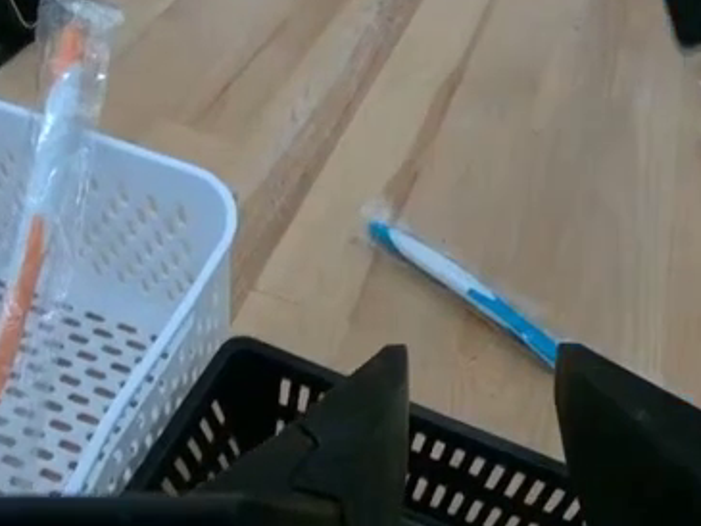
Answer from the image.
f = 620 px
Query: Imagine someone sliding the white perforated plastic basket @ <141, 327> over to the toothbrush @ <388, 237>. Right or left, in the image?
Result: right
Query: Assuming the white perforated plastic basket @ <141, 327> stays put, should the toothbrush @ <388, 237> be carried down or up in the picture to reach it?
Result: down
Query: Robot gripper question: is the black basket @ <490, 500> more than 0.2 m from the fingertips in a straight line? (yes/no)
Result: no
